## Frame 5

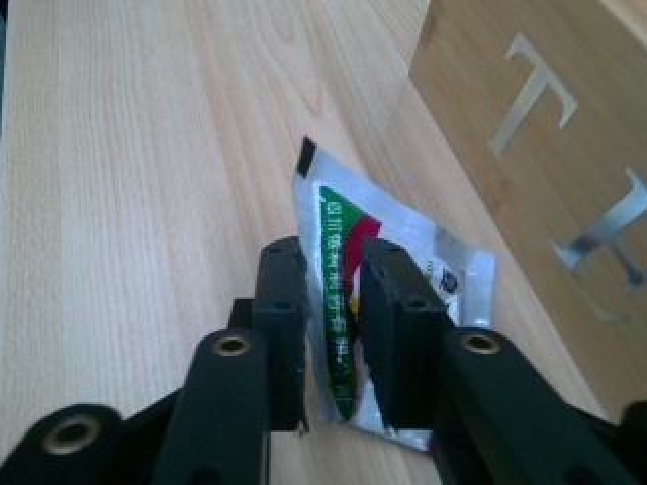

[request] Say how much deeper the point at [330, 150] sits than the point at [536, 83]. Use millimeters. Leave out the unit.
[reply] 43
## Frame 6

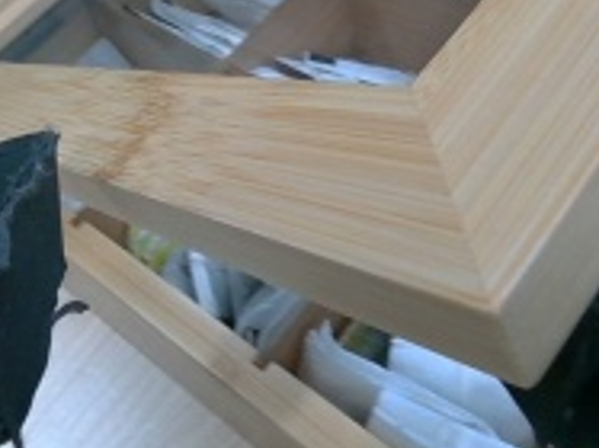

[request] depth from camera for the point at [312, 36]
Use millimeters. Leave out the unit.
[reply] 256
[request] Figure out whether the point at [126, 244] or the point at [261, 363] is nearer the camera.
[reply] point at [261, 363]
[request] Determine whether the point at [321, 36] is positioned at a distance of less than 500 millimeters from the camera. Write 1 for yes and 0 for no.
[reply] 1
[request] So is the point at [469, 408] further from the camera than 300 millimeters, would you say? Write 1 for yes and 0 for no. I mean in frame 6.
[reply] 0
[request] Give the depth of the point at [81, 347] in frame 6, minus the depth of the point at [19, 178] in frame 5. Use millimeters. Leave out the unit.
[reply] 103
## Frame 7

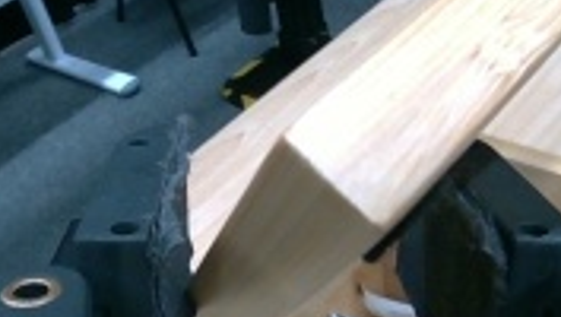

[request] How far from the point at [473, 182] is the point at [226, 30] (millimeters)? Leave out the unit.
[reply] 2062
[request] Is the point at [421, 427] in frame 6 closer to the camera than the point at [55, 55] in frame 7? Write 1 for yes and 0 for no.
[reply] 1
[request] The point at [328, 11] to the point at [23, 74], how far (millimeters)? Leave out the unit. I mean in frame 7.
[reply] 969
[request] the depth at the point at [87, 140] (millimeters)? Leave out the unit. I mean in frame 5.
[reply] 167
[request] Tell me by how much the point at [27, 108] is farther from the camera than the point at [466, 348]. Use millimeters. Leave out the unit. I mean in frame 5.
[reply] 104
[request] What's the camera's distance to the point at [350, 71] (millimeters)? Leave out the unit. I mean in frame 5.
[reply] 197
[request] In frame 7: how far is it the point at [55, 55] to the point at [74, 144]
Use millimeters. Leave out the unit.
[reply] 434
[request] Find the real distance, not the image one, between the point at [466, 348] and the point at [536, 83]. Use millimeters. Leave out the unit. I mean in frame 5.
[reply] 96
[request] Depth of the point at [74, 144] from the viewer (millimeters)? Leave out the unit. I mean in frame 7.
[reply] 1789
